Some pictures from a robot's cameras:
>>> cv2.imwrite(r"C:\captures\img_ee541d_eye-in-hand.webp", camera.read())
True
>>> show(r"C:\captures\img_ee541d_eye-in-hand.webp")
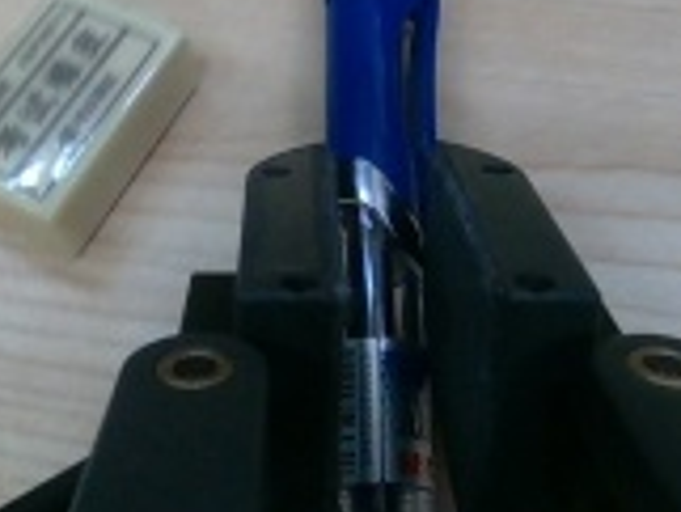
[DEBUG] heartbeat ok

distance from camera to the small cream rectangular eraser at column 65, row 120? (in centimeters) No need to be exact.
12 cm
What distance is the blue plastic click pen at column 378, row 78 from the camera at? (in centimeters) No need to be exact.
11 cm
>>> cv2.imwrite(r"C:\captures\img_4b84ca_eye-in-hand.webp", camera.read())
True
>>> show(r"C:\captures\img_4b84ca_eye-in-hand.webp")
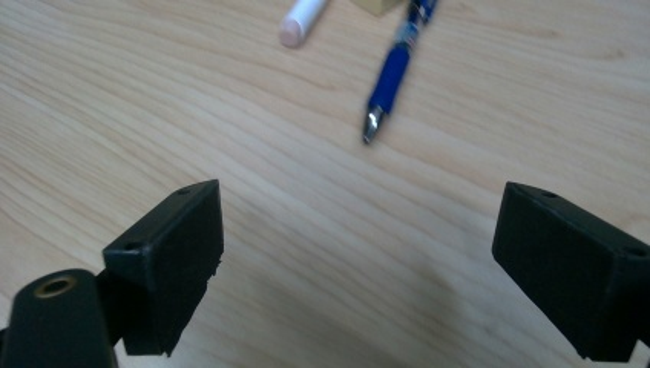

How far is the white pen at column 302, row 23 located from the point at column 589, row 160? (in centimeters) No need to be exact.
15 cm
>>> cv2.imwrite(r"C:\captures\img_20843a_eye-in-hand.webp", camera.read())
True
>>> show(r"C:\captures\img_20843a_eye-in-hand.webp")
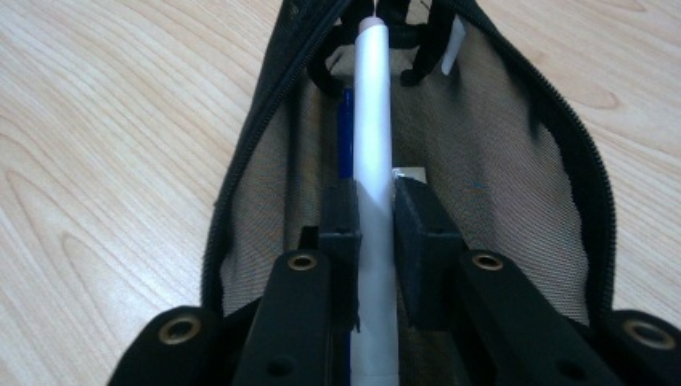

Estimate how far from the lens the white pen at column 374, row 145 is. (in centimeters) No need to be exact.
10 cm
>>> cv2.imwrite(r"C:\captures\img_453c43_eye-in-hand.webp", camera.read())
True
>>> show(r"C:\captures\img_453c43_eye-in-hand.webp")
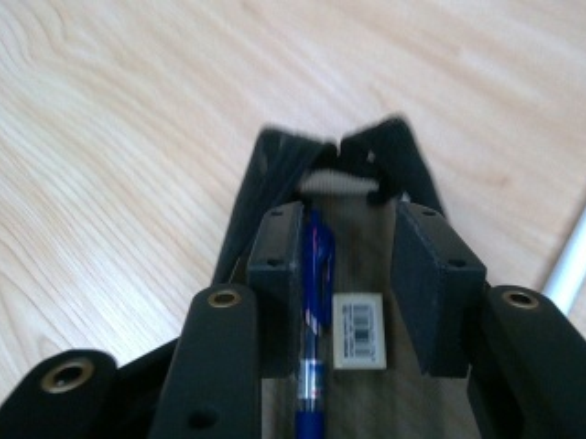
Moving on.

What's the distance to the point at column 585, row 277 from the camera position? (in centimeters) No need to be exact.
18 cm
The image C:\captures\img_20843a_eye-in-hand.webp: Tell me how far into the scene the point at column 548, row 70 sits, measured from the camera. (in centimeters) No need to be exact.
18 cm
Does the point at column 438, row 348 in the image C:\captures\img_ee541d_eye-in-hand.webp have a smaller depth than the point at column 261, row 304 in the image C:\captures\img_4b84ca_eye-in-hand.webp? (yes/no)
yes
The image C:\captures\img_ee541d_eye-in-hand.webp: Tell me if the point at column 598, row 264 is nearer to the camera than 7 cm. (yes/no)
no
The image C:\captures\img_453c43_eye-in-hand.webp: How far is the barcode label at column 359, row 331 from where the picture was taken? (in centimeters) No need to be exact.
17 cm
